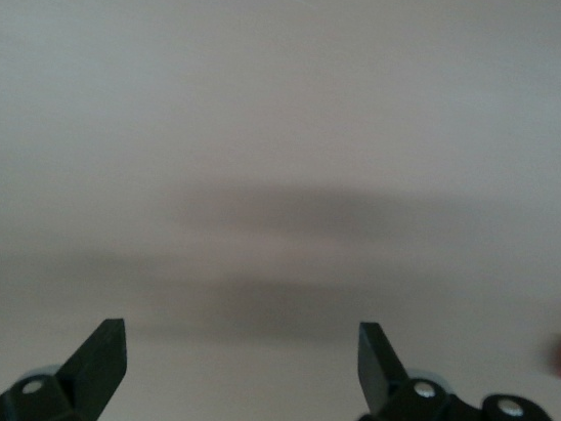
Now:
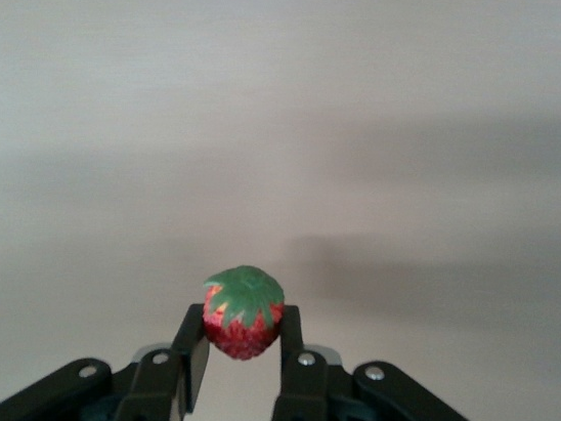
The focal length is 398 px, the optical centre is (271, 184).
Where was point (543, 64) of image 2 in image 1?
[547, 127]
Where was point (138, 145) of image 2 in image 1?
[268, 124]
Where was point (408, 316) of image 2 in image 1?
[439, 286]
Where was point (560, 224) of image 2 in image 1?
[539, 230]
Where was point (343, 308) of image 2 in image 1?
[396, 278]
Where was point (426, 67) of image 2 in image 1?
[486, 113]
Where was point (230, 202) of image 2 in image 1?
[333, 183]
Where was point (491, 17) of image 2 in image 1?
[527, 93]
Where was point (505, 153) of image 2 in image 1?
[518, 179]
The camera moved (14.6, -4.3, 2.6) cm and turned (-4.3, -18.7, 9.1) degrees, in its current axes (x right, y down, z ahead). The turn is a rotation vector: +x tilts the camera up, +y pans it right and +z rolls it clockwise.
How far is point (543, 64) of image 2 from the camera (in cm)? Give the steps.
Same point in image 1: (547, 127)
Lens distortion: small
With the camera's turn undone = (547, 127) rotated by (4.3, 18.7, -9.1) degrees = (795, -6)
Disparity in x = 795 - 543 = 252 px
Pixels from centre = 795 - 271 = 524 px
Depth = (focal length * move right - pixels from centre * move ahead) / disparity = (398 * 14.6 - 524 * 2.6) / 252 = (5810.8 - 1362.4) / 252 = 4448.4 / 252 = 17.7 cm
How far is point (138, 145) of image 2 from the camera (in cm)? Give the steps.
Same point in image 1: (268, 124)
Lens distortion: small
With the camera's turn undone = (268, 124) rotated by (4.3, 18.7, -9.1) degrees = (390, 80)
Disparity in x = 390 - 138 = 252 px
Pixels from centre = 390 - 271 = 119 px
Depth = (focal length * move right - pixels from centre * move ahead) / disparity = (398 * 14.6 - 119 * 2.6) / 252 = (5810.8 - 309.4) / 252 = 5501.4 / 252 = 21.8 cm
